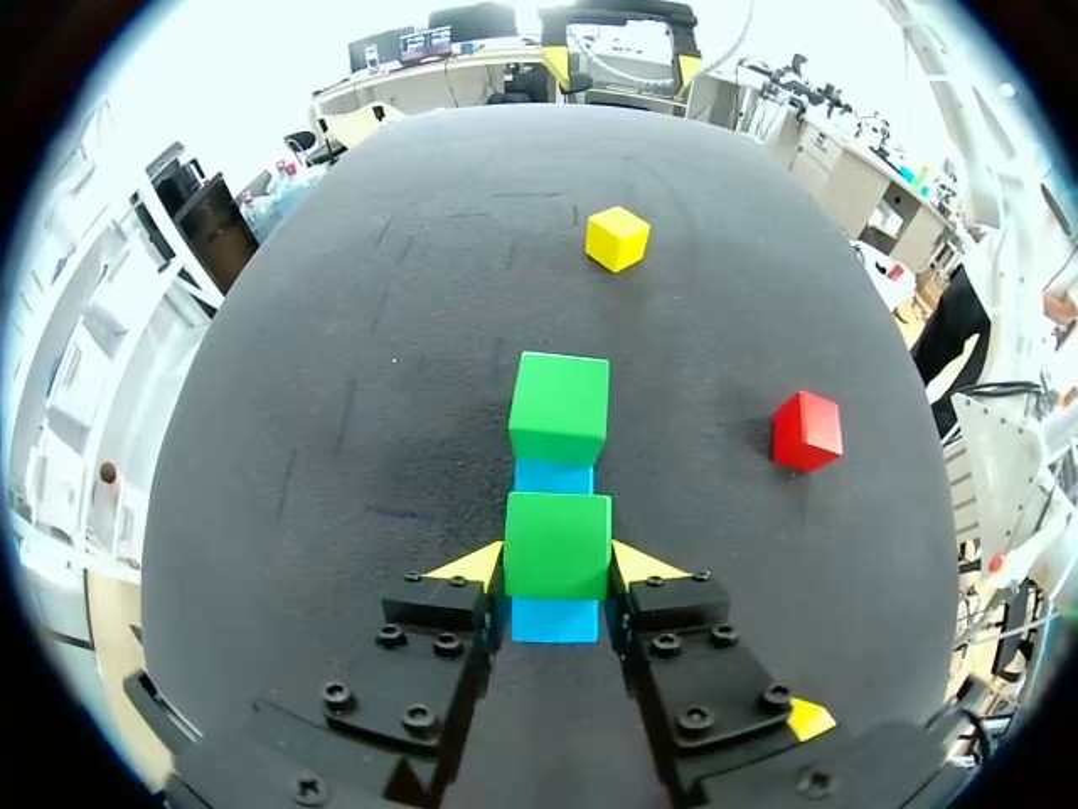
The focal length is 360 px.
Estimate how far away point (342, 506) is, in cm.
15.2
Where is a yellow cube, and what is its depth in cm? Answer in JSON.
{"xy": [615, 240], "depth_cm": 20.3}
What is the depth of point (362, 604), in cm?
13.1
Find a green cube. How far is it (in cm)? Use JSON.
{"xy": [563, 391], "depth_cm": 11.4}
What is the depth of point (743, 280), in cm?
23.1
